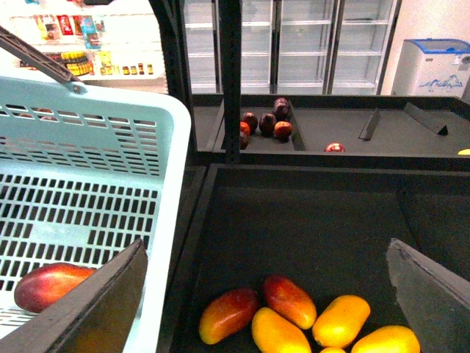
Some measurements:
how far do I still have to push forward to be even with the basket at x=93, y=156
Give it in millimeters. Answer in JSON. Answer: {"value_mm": 299}
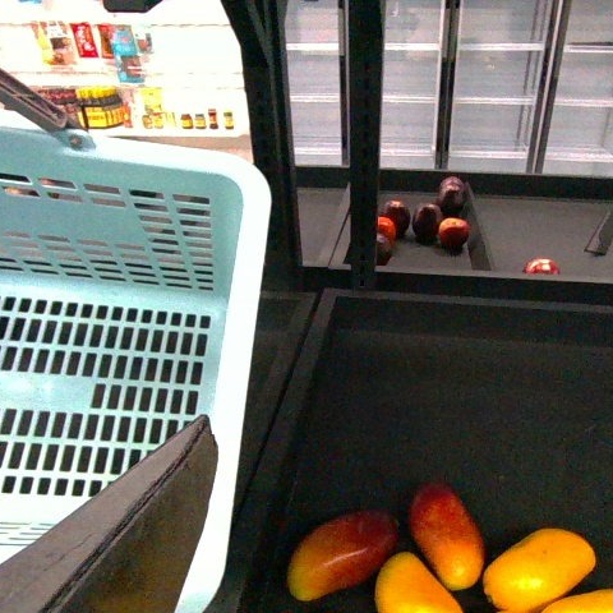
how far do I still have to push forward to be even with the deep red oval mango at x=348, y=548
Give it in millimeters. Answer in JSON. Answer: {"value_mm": 236}
